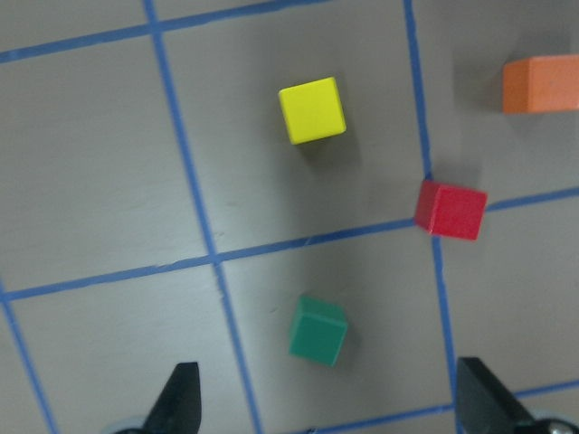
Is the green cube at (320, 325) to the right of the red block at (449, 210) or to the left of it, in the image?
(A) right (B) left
(B) left
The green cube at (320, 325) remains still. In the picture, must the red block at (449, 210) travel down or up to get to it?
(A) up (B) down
(B) down
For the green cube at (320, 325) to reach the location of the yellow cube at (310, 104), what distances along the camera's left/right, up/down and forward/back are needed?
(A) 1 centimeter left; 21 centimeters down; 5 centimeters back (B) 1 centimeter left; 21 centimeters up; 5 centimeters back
(B) 1 centimeter left; 21 centimeters up; 5 centimeters back
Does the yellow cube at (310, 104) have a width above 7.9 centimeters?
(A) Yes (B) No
(B) No
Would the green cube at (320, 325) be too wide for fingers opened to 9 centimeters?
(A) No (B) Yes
(A) No
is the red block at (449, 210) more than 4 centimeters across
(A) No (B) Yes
(B) Yes
